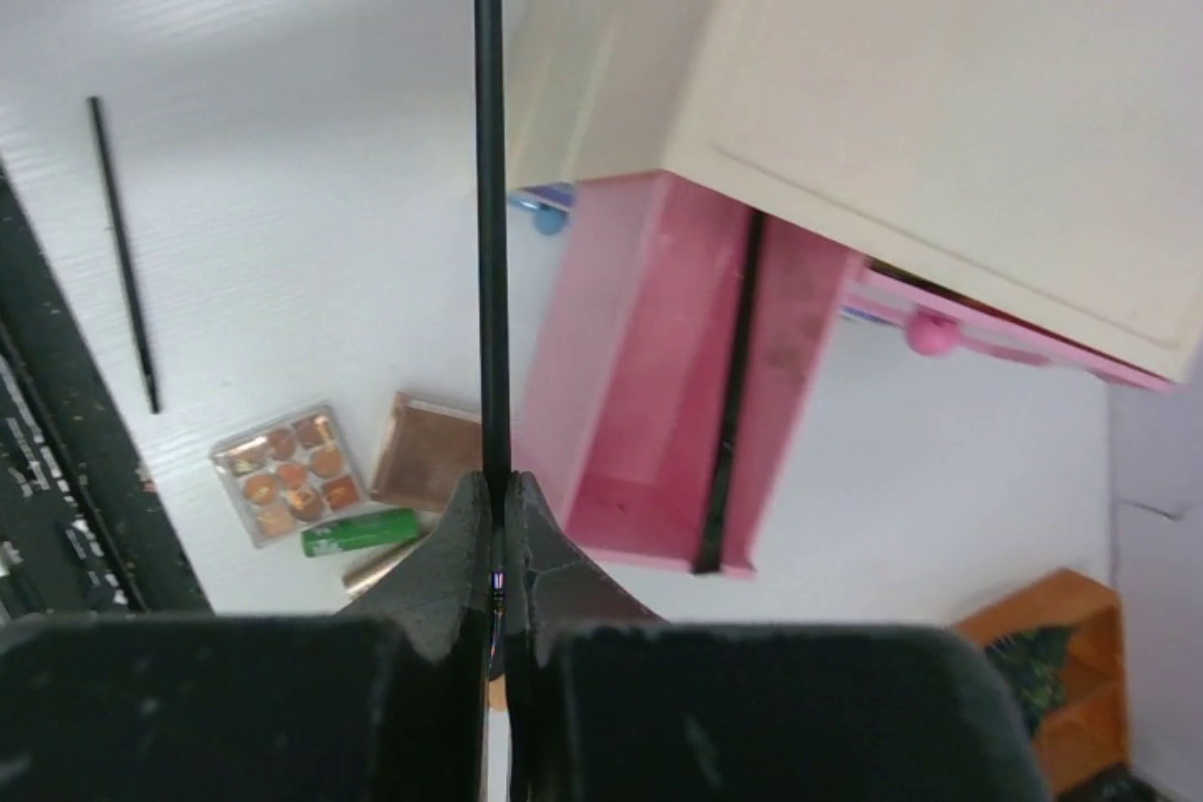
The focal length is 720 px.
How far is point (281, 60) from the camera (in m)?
0.38
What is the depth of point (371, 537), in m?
0.44
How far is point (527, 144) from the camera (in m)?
0.33
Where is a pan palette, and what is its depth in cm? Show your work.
Pixel: (286, 468)
Edge pixels: (232, 500), (346, 453)
Apparent span = √((346 - 232)² + (500 - 453)²) = 123 px
Physical span ≈ 7.1 cm
Depth = focal length · physical span / apparent span = 720 · 7.1 / 123 = 41.6 cm
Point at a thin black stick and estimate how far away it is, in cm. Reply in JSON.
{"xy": [94, 101], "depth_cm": 35.8}
